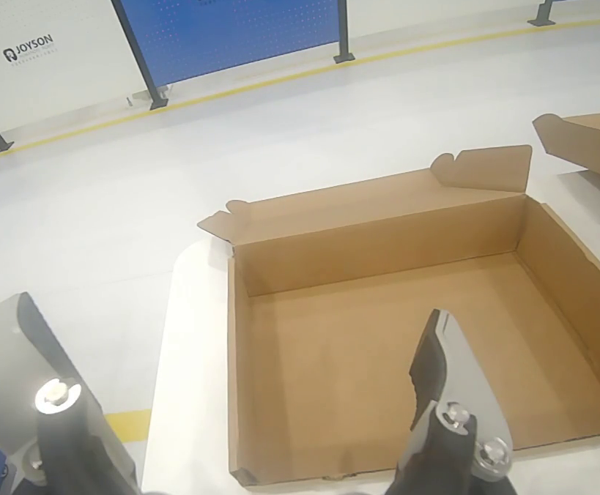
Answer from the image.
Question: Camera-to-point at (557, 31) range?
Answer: 288 centimetres

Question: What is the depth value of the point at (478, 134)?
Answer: 198 centimetres

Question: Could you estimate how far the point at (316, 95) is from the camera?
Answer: 262 centimetres

